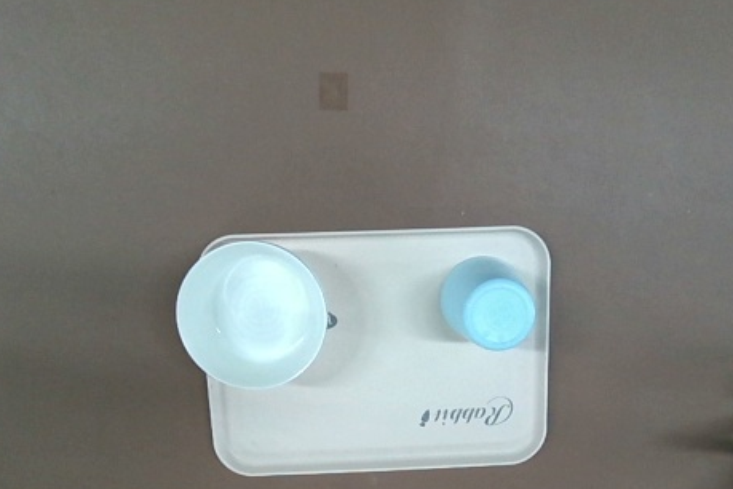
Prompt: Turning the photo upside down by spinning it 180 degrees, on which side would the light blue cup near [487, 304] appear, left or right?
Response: Left.

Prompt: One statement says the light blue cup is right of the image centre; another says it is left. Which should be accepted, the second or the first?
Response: The first.

